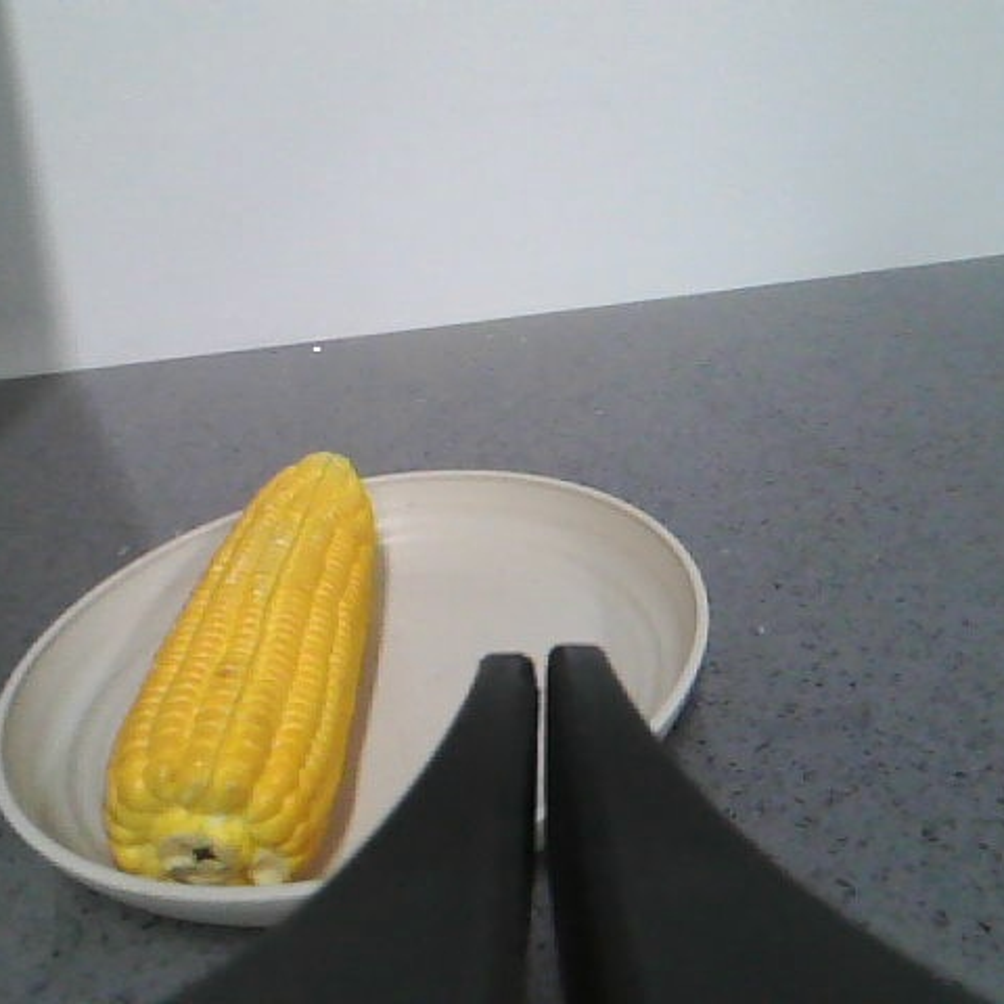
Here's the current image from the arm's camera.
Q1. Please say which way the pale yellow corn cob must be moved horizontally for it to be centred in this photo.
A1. Right.

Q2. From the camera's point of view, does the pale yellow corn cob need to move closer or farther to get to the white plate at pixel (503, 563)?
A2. Farther.

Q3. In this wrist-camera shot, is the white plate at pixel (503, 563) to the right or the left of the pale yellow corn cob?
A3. Right.

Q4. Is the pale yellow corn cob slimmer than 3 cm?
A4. Nope.

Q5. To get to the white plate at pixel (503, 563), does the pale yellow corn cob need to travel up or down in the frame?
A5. Up.

